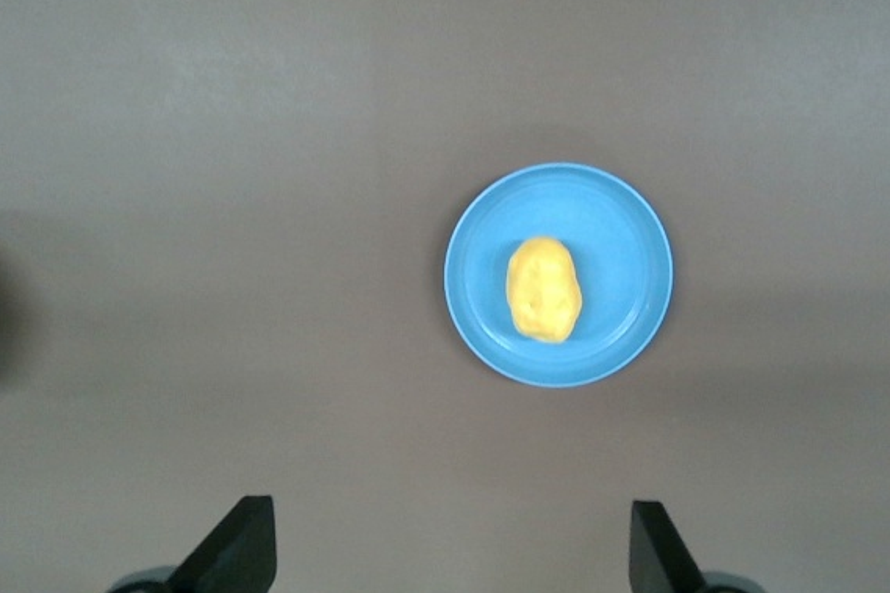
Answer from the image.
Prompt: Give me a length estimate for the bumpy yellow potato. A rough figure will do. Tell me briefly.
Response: Looks like 3 inches.

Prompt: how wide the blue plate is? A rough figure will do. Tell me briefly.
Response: I'd put it at 8 inches.

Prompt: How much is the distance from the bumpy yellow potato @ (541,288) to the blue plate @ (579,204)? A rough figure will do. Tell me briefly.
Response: Approximately 3 inches.

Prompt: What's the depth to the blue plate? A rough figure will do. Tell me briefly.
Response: About 21 inches.

